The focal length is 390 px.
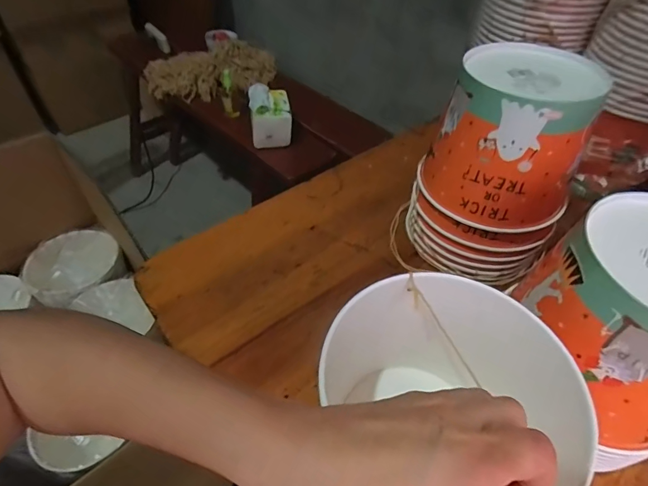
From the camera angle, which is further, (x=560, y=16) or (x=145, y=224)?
(x=145, y=224)

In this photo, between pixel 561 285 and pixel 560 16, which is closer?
pixel 561 285

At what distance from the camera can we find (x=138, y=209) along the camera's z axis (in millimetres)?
1454

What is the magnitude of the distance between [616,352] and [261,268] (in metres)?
0.337

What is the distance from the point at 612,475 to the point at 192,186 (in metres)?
1.542

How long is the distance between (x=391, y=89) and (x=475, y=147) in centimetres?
88.8

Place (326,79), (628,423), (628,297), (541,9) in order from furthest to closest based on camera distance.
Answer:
(326,79), (541,9), (628,423), (628,297)

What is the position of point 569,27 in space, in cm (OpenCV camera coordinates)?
(31.1, -27.4, 49.9)

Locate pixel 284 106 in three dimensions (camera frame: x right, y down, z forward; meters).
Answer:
(-0.095, -0.330, 0.949)

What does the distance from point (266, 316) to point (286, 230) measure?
0.415ft

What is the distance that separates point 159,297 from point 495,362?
0.340 metres

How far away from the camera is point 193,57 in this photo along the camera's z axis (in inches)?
43.79

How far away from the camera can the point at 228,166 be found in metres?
1.651

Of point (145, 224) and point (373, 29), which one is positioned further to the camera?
point (145, 224)

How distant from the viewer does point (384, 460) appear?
6.62 inches

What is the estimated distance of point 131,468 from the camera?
56.4 centimetres

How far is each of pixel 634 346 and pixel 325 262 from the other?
30.8 cm

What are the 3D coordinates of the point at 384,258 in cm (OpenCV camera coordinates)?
(7.5, 1.9, 48.7)

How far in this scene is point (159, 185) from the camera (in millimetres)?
1517

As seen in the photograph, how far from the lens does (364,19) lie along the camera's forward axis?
3.665 feet

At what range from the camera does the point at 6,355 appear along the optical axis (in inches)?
8.72

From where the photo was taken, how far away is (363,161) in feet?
2.040

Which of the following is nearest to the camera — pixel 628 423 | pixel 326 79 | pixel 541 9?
pixel 628 423
